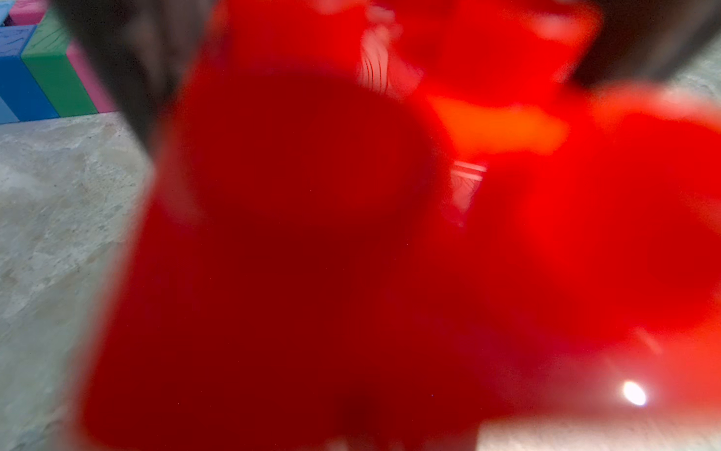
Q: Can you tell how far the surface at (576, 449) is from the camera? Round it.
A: Its depth is about 0.10 metres.
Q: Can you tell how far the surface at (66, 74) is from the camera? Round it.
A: Its depth is about 0.15 metres.
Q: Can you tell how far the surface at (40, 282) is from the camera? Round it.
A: Its depth is about 0.11 metres.
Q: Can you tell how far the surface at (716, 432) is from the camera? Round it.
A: Its depth is about 0.11 metres.
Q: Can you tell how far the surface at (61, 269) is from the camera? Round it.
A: Its depth is about 0.12 metres.
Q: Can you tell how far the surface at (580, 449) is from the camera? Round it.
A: Its depth is about 0.10 metres.
